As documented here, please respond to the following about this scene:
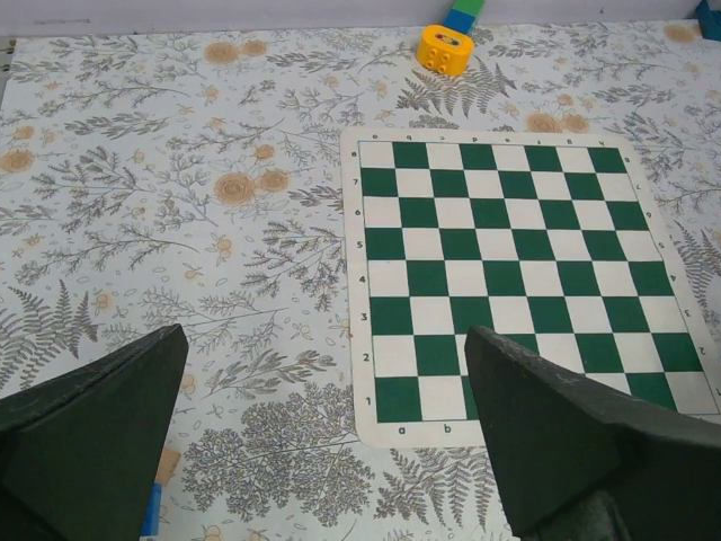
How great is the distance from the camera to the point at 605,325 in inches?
17.97

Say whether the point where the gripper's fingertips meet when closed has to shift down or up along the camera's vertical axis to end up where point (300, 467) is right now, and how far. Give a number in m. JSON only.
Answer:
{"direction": "down", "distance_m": 0.130}

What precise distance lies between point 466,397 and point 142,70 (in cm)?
49.7

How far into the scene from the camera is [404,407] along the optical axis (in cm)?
39.7

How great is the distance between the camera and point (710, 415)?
16.84 inches

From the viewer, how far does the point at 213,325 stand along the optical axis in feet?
1.345

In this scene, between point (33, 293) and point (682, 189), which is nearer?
point (33, 293)

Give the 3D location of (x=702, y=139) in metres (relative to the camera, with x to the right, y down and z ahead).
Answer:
(0.399, -0.154, 0.591)

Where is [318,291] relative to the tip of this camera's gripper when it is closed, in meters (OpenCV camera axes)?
(-0.027, -0.001, 0.288)

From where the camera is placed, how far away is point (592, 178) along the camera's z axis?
1.772 feet

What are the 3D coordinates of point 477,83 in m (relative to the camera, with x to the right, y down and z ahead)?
(0.139, -0.224, 0.593)

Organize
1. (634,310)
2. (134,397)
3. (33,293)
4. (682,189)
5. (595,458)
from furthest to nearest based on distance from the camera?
(682,189) > (634,310) > (33,293) > (134,397) > (595,458)

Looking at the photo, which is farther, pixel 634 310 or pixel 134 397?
pixel 634 310

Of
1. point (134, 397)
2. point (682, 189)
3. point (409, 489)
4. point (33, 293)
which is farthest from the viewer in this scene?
point (682, 189)

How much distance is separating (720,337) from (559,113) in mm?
292

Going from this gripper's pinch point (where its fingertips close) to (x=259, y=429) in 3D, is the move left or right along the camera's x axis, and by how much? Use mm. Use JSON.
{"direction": "left", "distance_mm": 68}

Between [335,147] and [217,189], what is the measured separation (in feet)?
0.438

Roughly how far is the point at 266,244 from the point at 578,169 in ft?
1.145

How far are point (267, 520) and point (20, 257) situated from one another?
0.317 metres

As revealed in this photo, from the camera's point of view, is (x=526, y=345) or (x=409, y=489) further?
(x=526, y=345)

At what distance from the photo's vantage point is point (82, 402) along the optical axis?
8.5cm

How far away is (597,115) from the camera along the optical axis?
59.0 cm

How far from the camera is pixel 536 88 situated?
60.0cm

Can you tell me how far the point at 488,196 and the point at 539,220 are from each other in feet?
0.183

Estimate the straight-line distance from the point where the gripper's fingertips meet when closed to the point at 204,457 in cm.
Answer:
26.7

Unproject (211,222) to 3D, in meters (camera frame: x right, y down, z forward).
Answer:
(-0.144, -0.046, 0.457)

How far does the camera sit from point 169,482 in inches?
13.72
